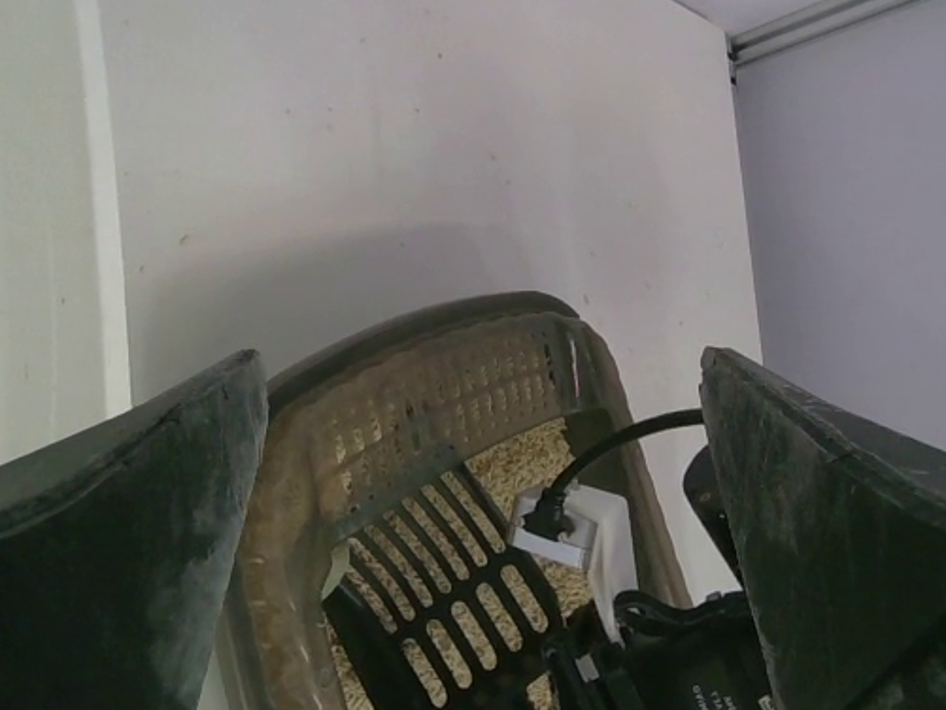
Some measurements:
| gap fingertips the white tub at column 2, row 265 | 23.7cm |
